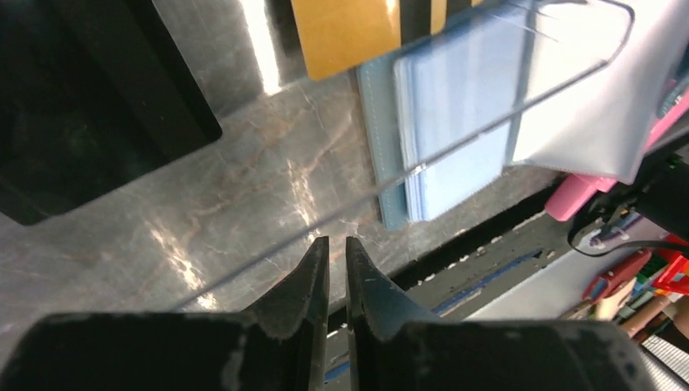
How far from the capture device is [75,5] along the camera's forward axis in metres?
0.081

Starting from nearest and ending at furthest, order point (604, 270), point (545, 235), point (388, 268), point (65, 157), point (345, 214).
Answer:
point (65, 157) → point (345, 214) → point (388, 268) → point (545, 235) → point (604, 270)

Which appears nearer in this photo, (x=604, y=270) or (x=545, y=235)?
(x=545, y=235)

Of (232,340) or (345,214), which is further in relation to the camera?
(345,214)

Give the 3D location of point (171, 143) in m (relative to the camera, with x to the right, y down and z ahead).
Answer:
(-0.051, -0.015, 0.110)

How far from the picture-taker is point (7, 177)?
0.314ft

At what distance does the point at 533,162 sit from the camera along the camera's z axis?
0.696 feet

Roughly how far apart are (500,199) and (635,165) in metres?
0.091

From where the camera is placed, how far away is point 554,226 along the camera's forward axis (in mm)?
351

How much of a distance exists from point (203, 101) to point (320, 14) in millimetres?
42

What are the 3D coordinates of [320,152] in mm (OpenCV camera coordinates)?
(-10, -18, 160)

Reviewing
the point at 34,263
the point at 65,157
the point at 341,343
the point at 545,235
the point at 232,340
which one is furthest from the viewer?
the point at 545,235

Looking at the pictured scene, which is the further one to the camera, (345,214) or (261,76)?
(345,214)

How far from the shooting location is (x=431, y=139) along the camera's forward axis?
165 mm

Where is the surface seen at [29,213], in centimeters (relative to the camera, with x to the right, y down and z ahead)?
(-8.9, 0.5, 10.5)

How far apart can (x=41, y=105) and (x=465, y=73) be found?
0.139 metres

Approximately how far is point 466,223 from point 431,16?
0.167 meters

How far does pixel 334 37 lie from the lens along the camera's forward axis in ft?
0.384

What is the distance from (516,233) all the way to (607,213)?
0.141 metres

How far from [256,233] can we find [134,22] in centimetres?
10.1

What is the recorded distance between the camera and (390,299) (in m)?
0.086

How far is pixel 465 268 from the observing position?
1.018ft

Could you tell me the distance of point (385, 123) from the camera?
16.3 cm
